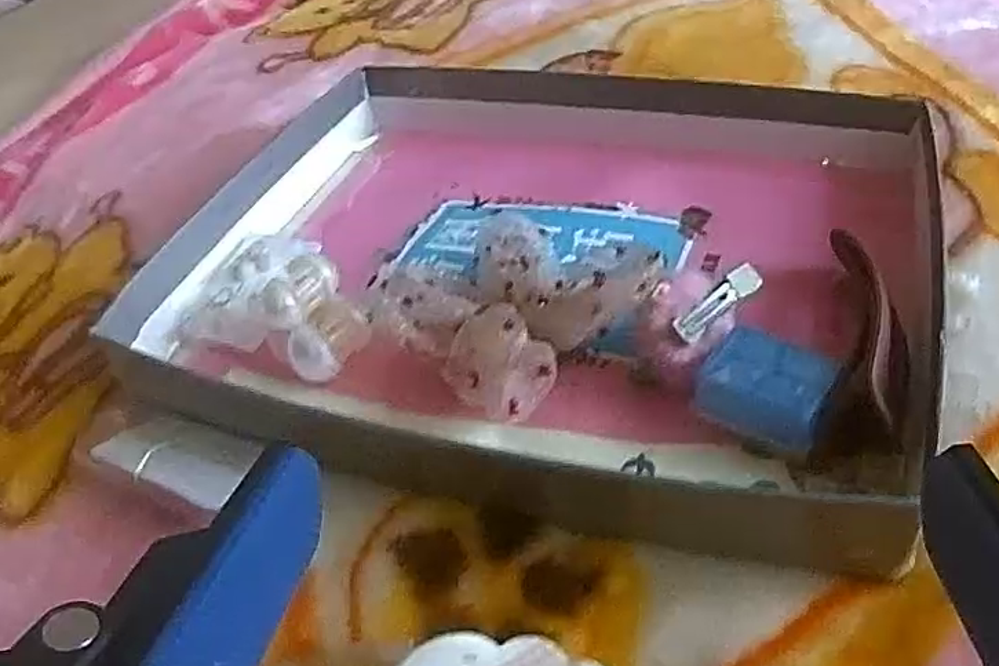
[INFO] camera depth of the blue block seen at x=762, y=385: 25.9 cm
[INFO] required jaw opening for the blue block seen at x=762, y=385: 4.1 cm
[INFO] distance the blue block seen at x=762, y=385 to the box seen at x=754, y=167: 16.3 cm
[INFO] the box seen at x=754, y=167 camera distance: 40.1 cm
